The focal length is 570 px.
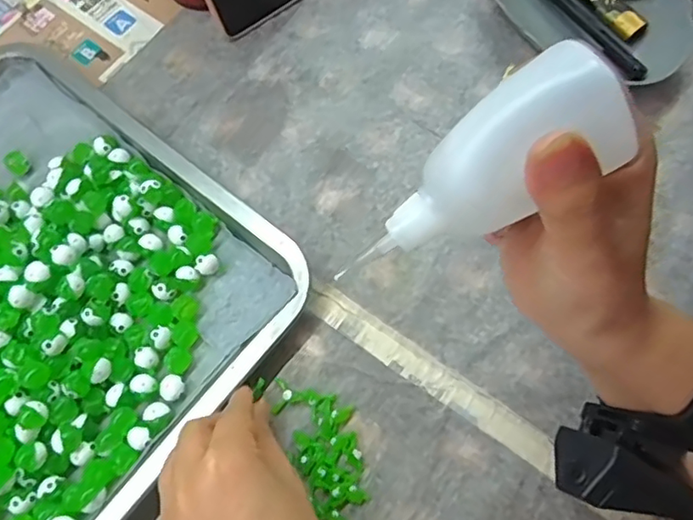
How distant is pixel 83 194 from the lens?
0.370 m

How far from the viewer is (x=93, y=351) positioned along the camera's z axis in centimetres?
34.5

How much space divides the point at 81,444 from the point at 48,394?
34mm

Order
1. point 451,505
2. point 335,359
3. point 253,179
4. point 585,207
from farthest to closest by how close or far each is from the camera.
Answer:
1. point 253,179
2. point 335,359
3. point 451,505
4. point 585,207

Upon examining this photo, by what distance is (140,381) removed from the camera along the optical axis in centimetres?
34.2

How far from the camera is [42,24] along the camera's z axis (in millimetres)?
457

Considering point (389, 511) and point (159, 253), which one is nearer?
point (389, 511)

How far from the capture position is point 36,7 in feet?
1.517

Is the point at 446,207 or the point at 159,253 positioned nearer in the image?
the point at 446,207

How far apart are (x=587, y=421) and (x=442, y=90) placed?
0.815ft

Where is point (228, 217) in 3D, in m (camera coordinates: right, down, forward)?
(-0.076, -0.028, 0.369)

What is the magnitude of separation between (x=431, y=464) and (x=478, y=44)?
30.1 cm

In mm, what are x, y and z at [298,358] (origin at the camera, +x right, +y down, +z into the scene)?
(-29, 61, 355)

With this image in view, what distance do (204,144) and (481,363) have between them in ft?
0.798

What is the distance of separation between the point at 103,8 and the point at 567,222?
43.5cm

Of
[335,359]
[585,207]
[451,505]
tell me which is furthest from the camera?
[335,359]

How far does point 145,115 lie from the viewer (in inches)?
16.50

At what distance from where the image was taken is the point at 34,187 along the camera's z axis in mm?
395

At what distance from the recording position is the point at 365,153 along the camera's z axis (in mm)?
400

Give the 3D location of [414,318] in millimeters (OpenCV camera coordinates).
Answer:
(43, 37, 359)

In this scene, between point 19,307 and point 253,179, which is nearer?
point 19,307

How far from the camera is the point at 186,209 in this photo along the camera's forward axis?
0.378 meters

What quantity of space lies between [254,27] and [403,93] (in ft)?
0.435
